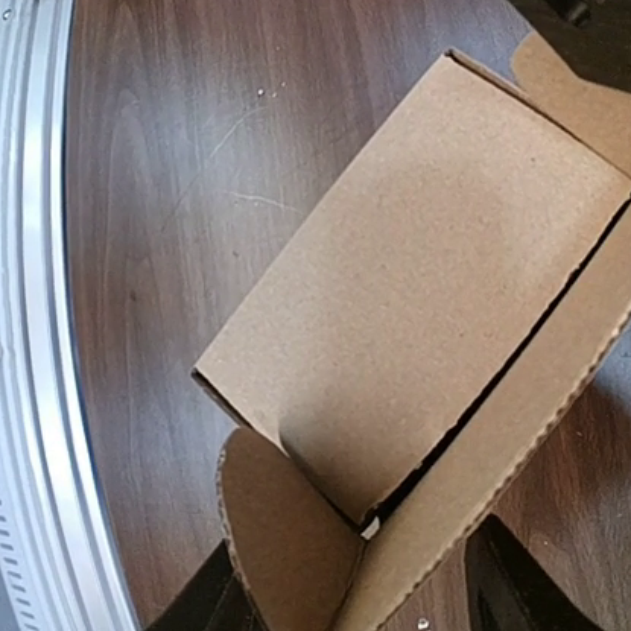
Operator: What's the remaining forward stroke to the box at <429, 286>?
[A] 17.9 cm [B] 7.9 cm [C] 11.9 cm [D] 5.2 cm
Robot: D
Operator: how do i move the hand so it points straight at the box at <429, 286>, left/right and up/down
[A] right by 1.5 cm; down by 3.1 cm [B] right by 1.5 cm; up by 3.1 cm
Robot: B
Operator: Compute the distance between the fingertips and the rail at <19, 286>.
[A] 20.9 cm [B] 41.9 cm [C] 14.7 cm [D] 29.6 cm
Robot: D
